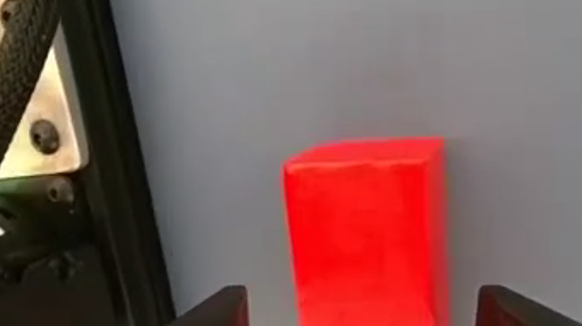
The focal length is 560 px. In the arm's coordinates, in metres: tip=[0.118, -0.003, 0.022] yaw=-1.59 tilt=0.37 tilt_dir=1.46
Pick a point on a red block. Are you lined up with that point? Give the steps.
Red block: at (366, 183)
Where the gripper would land: (374, 292)
Error right in the picture ≈ -0.002 m
Error up in the picture ≈ 0.023 m
Picture right, in the arm's axes = (cos(yaw), sin(yaw)) = (cos(-1.59), sin(-1.59)) = (-0.019, -1.000)
Picture up, in the arm's axes = (-sin(yaw), cos(yaw)) = (1.000, -0.019)
Move = error right × picture right + error up × picture up = -0.002 × (-0.019, -1.000) + 0.023 × (1.000, -0.019) = (0.023, 0.002) m
Goal = tip + move = (0.118, -0.003) + (0.023, 0.002) = (0.141, -0.001) m
Length of the move = √(0.023² + 0.002²) = 0.023 m
Lined up (within 0.02 m)? 0.023 ≥ 0.02, so no
